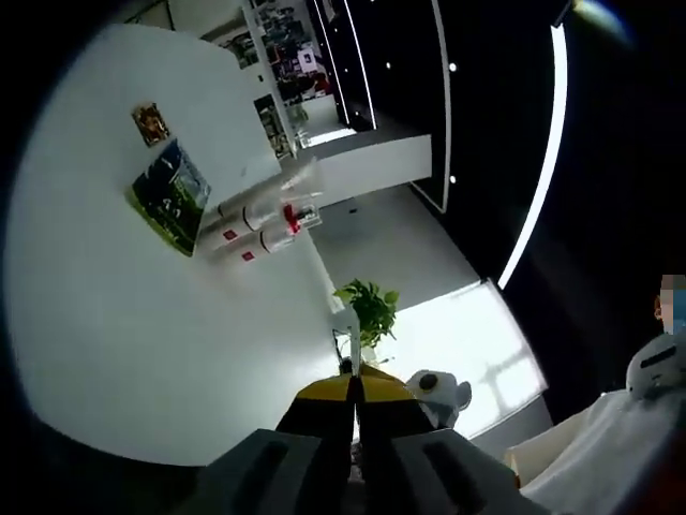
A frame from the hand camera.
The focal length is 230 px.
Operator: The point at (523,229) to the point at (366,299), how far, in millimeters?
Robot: 1649 millimeters.
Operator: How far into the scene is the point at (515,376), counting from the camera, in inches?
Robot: 76 inches.
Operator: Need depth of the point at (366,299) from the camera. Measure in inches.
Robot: 46 inches.
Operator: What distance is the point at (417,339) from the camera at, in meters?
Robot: 2.45 meters.
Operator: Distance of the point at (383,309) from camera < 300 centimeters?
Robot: Yes.
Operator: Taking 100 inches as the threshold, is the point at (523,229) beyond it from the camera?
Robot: No.
